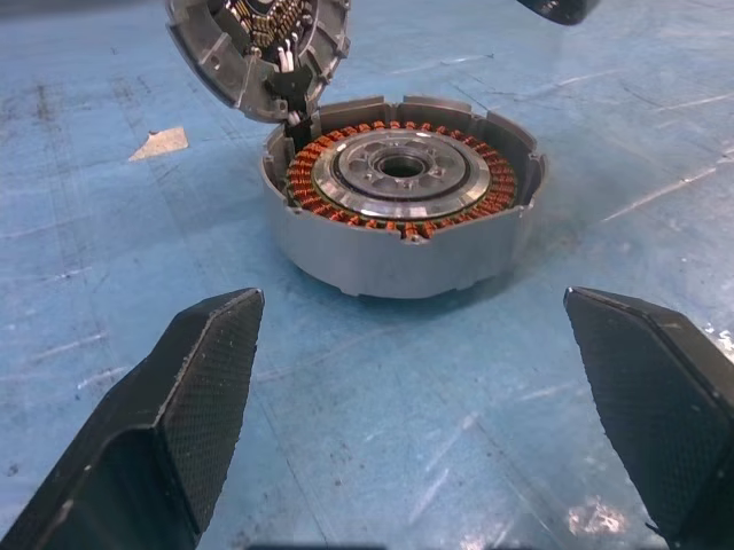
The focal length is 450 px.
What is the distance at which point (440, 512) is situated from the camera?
99 millimetres

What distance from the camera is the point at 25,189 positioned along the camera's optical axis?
0.634 ft

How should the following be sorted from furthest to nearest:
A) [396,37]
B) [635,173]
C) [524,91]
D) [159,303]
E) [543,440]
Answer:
1. [396,37]
2. [524,91]
3. [635,173]
4. [159,303]
5. [543,440]

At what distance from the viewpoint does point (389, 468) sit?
0.11m

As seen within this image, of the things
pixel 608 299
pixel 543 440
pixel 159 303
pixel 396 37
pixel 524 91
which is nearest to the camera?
pixel 608 299

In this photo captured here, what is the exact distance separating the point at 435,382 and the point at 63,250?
139 mm

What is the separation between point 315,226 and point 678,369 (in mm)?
92

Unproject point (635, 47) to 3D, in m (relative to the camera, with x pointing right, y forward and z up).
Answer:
(0.187, 0.313, 0.163)

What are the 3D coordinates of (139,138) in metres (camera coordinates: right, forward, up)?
(-0.114, 0.227, 0.072)

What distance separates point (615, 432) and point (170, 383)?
78 mm

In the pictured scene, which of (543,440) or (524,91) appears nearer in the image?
(543,440)

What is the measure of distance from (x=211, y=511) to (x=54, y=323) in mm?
97

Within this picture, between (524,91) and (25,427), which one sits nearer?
(25,427)

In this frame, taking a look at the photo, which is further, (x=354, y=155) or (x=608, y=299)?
(x=354, y=155)

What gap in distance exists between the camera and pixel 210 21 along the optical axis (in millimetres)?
130

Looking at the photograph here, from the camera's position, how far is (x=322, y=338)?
133mm

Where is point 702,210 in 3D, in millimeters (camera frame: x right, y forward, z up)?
(131, 176, 28)

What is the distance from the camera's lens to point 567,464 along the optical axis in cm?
10.6

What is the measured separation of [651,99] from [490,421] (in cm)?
23.4

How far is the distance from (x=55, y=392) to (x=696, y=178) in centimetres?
24.8

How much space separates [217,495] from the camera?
0.252 feet

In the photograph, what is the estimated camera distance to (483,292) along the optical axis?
0.481 feet

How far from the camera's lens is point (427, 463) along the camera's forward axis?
0.350ft
